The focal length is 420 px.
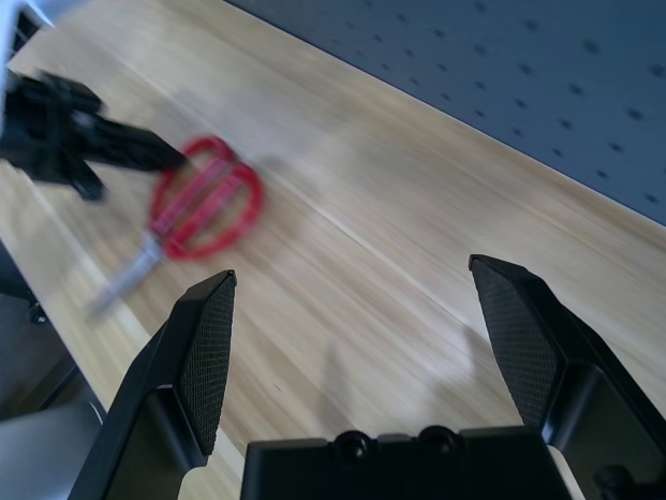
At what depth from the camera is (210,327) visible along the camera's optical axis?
10.5 centimetres

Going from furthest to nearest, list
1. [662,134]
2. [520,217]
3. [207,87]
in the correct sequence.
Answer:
[207,87] > [520,217] > [662,134]

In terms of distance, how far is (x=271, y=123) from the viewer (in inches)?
12.32

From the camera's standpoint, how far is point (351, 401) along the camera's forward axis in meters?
0.236

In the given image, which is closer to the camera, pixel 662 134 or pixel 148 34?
pixel 662 134

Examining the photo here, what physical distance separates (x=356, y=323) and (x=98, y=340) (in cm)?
18.9

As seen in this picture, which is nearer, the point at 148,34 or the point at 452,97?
the point at 452,97

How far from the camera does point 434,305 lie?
0.239 meters

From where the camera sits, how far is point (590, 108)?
0.184 m

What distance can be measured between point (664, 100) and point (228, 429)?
10.43 inches

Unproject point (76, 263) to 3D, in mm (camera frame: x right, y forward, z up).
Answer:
(-200, 325, -10)

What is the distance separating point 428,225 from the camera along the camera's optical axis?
0.254 m

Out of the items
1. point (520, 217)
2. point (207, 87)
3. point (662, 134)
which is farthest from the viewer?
point (207, 87)

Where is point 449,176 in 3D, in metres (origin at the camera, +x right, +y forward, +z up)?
(0.072, 0.258, 0.045)

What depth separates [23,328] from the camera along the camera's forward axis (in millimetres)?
1036

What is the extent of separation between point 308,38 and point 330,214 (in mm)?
146

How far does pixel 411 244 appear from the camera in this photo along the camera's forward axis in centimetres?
25.4

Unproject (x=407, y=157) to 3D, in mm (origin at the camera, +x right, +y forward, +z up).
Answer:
(48, 272, 60)

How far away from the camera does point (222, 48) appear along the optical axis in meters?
0.353

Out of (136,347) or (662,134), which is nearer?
(662,134)

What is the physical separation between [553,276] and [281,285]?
0.518ft

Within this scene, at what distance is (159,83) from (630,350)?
387mm

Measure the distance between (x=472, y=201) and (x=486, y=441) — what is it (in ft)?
0.668
